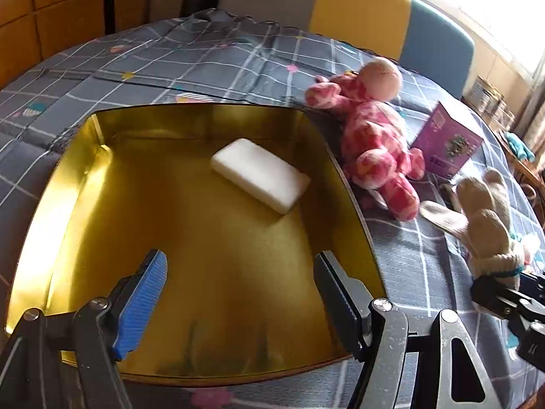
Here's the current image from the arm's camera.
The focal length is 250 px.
Find which of the white foam block and the gold-lined open box lies farther from the camera.
Answer:
The white foam block is the more distant one.
What is the longest dimension of the white foam block?
Answer:
Looks like 9.7 centimeters.
Between the purple carton and the pink spotted plush toy, which is at greater depth?
Answer:
The farther one is the purple carton.
The purple carton at x=448, y=141 and the pink spotted plush toy at x=376, y=141: distance?
Answer:
Around 20.7 centimeters.
